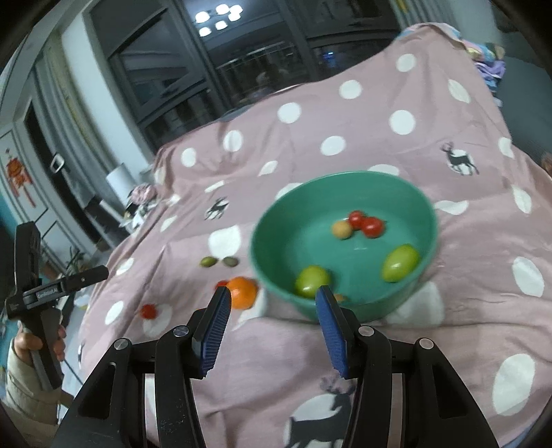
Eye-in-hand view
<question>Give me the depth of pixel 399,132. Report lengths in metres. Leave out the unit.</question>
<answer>0.421</answer>
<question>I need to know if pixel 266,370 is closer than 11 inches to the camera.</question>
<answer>Yes</answer>
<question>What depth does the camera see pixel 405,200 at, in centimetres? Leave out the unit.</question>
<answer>22.7</answer>
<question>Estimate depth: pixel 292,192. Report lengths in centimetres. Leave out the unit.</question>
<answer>29.4</answer>
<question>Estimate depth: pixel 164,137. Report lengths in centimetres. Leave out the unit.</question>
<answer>130.0</answer>
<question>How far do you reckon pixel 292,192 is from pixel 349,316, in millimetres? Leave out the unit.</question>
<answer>228</answer>
